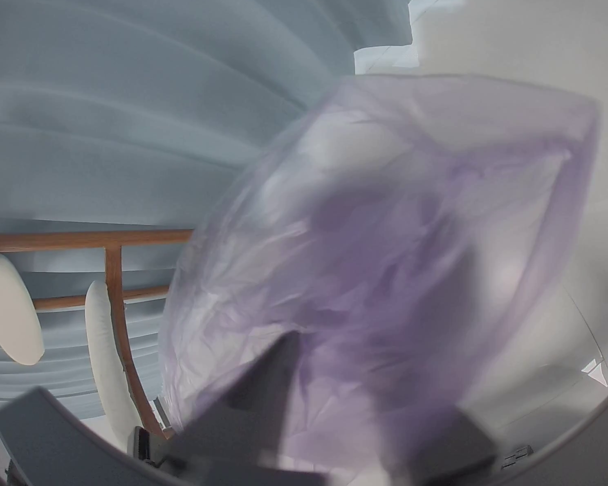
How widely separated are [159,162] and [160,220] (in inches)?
4.14

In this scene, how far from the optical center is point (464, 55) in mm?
240

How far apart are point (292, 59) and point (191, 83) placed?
0.515 feet

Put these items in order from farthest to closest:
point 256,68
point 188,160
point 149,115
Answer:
point 188,160
point 256,68
point 149,115

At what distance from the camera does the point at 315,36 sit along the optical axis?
229mm

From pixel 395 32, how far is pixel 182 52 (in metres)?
0.386

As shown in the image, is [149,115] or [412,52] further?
[412,52]

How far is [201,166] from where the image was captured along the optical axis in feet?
1.329

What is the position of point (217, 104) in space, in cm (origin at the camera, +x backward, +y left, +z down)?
(-26.8, 13.5, -20.1)

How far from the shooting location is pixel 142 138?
278 millimetres

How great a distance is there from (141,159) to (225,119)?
172 millimetres

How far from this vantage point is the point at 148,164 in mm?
319

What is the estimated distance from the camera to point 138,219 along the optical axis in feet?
1.067

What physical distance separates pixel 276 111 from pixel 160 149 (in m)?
0.224

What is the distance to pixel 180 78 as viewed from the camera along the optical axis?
217 mm

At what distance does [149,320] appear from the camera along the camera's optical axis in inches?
24.56

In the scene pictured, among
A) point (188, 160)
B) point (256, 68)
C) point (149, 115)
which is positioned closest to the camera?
point (149, 115)

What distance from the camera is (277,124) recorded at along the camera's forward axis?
1.191ft

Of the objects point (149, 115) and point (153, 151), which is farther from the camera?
point (153, 151)

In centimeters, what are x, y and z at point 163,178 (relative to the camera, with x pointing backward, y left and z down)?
(-34.8, 26.3, -11.4)

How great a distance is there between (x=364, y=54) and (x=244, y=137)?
1.164 feet

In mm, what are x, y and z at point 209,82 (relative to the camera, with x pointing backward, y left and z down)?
(-250, 146, -228)
